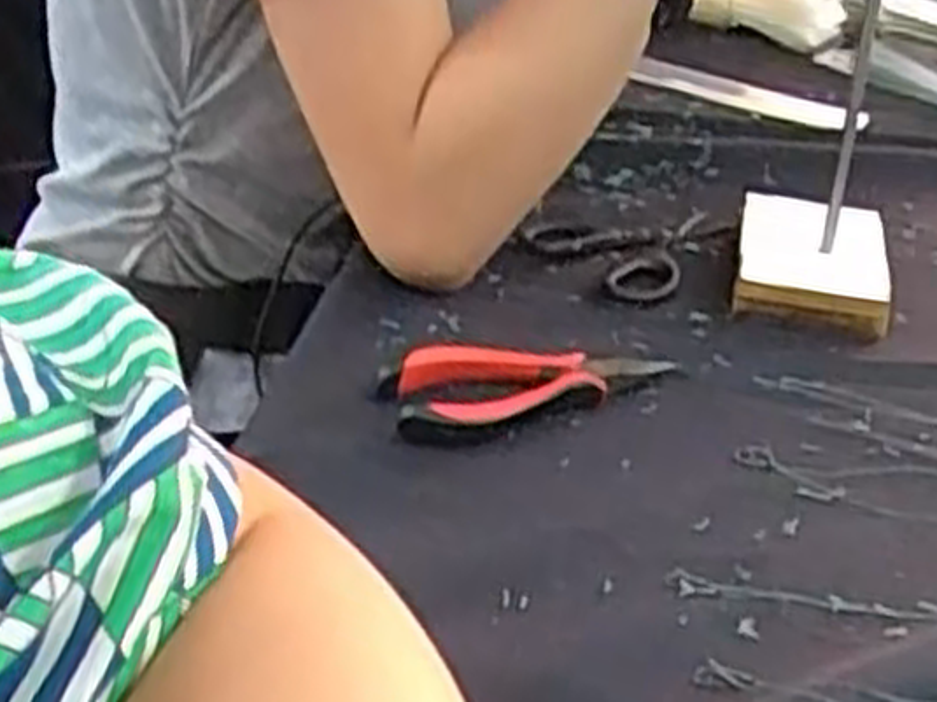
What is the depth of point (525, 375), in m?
0.51
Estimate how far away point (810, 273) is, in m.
0.63
